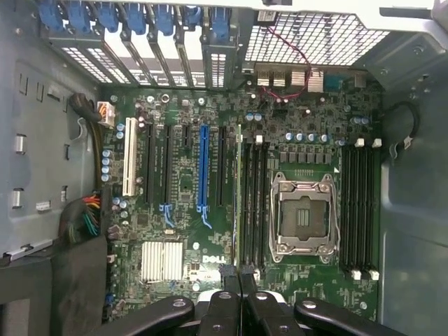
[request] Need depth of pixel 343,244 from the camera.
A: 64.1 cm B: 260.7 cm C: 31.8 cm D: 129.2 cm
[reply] C
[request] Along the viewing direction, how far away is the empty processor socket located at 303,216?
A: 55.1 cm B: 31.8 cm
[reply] B
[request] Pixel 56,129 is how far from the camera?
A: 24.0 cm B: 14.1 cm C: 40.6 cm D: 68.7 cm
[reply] A
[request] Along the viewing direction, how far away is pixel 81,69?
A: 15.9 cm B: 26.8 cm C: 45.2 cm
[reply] B
